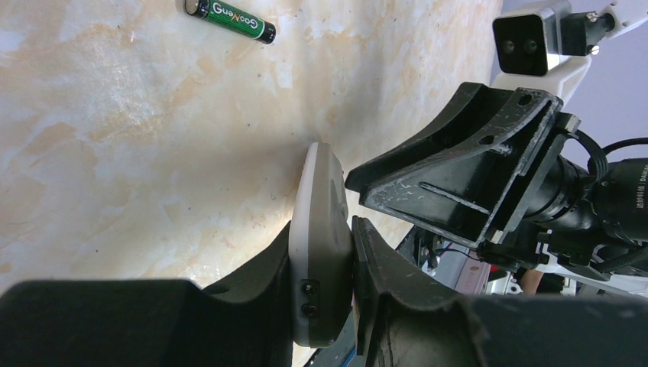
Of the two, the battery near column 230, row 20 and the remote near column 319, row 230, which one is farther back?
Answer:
the battery
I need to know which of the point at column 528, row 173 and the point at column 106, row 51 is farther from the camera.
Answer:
the point at column 528, row 173
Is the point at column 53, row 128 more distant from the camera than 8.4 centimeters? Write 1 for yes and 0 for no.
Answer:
1
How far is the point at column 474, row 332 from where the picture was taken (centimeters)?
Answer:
3.4 centimeters
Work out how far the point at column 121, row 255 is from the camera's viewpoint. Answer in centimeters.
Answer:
13.5 centimeters
